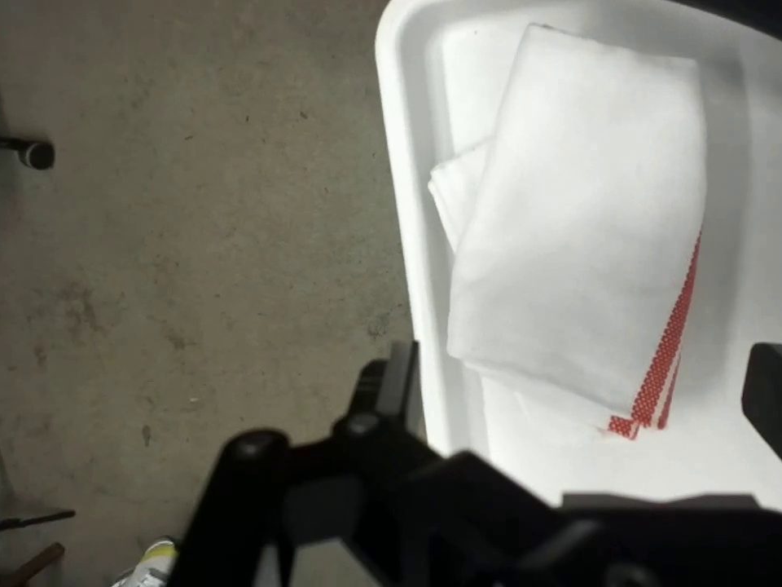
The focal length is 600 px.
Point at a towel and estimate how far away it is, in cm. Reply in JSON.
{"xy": [584, 219], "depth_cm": 23.4}
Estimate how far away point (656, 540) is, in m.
0.088
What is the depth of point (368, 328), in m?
1.199
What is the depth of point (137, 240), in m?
1.337
